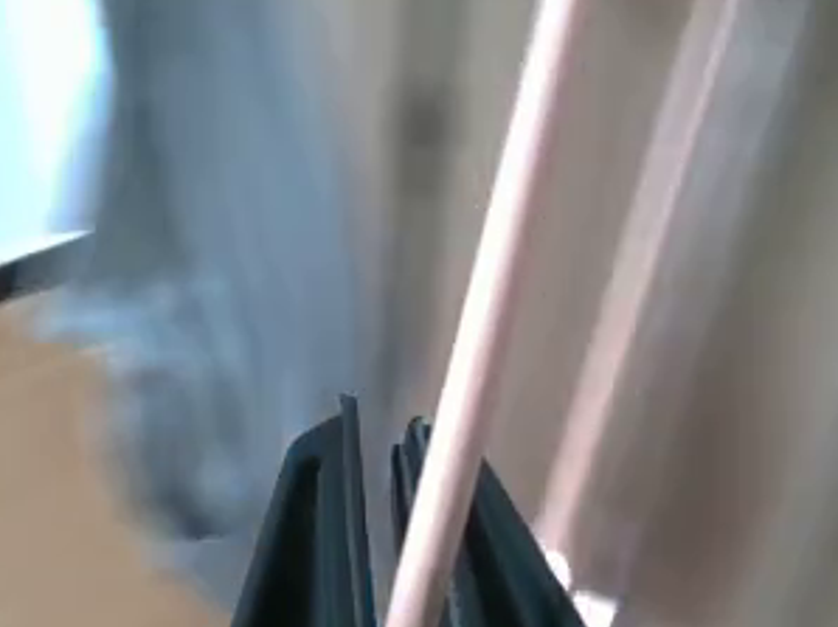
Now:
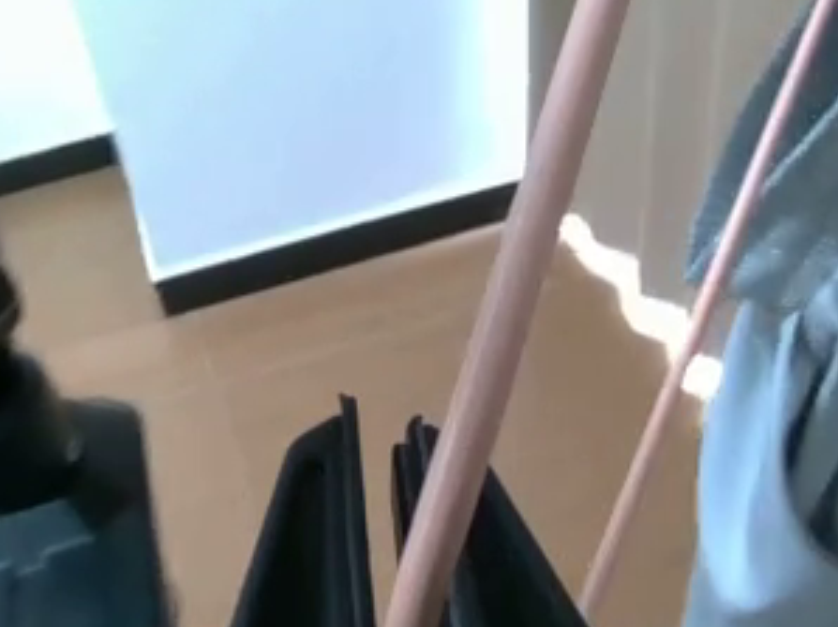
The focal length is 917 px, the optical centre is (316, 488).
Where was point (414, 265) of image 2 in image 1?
[22, 313]
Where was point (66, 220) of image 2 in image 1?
out of view
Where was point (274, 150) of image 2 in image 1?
out of view
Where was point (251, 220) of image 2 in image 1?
out of view
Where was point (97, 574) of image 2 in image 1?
out of view
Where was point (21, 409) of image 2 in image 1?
out of view
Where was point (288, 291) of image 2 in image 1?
out of view
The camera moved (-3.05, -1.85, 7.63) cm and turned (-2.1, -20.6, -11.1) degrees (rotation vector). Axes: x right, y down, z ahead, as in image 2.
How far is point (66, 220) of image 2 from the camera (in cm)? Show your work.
Match in image 1: out of view, so can't triangulate
Estimated depth ≈ 245.5 cm
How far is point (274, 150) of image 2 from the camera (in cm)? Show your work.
Match in image 1: out of view, so can't triangulate
Estimated depth ≈ 188.8 cm
